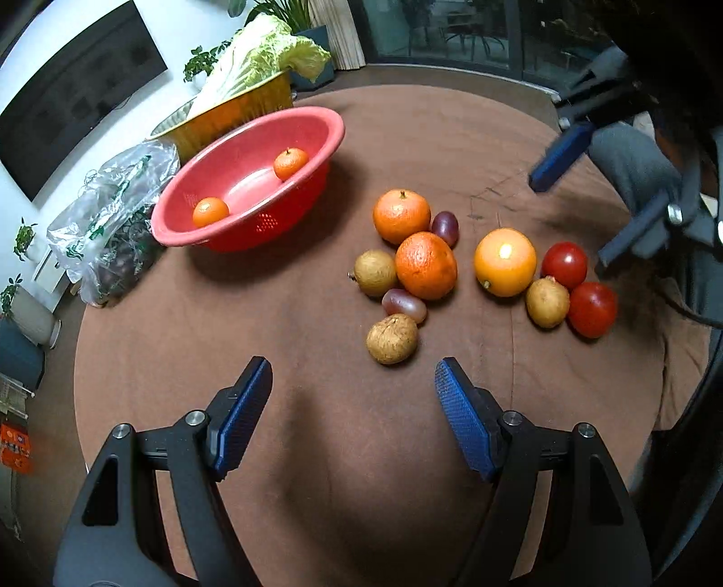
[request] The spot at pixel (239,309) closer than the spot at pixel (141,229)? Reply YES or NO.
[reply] YES
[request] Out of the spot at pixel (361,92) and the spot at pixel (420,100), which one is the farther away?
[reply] It would be the spot at pixel (361,92).
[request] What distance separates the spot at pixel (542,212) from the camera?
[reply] It's 177 mm away.
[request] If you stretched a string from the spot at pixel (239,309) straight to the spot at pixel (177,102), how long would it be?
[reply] Roughly 2205 mm in a straight line.
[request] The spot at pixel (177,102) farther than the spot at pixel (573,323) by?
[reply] Around 1278 mm deeper.
